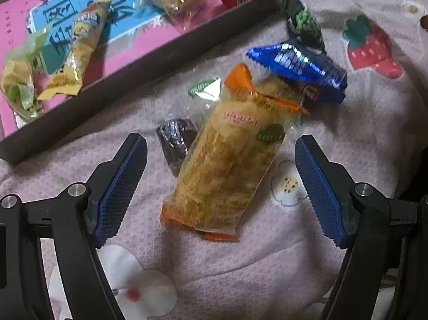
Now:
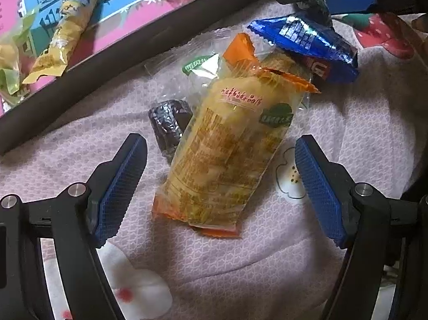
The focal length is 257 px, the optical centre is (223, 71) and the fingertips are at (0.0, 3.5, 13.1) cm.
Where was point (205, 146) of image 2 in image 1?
[209, 160]
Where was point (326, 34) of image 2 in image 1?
[317, 60]
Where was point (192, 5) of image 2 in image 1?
[195, 31]
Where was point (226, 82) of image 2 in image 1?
[227, 105]
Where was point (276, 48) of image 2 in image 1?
[271, 73]
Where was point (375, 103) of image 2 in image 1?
[362, 121]
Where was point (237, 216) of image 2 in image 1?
[237, 221]
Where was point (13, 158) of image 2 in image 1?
[27, 168]
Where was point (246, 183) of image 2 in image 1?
[244, 192]
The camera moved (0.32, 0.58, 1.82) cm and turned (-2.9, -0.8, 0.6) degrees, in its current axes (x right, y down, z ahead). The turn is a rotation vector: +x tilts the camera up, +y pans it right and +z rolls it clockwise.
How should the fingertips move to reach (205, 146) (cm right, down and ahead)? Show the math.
In image 1: (209, 160)
Lens distortion: small
With the camera's turn undone = (209, 160) rotated by (2.9, 0.8, -0.6) degrees = (214, 146)
Parallax in x = 214 − 205 = 9 px, too small to triangulate
Depth ≈ 10.5 cm
Right of the camera ≈ -0.8 cm
Down from the camera ≈ 3.2 cm
From the fingertips = (right, down, depth) − fingertips = (-0.8, 3.2, 10.5) − (0.0, 3.5, 13.1) = (-0.8, -0.3, -2.6) cm
Between the fingers? yes
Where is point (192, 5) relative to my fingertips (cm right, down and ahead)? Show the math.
In image 1: (195, 31)
Lens distortion: too large to triangulate
Depth ≈ 17.1 cm
Right of the camera = (x − centre x) × depth ÷ focal length = (192 − 223) × 17.1 ÷ 257 = -2.1 cm
Down from the camera = (y − centre y) × depth ÷ focal length = (5 − 71) × 17.1 ÷ 257 = -4.4 cm
From the fingertips = (right, down, depth) − fingertips = (-2.1, -4.4, 17.1) − (0.0, 3.5, 13.1) = (-2.1, -7.9, 4.0) cm
Between the fingers? no
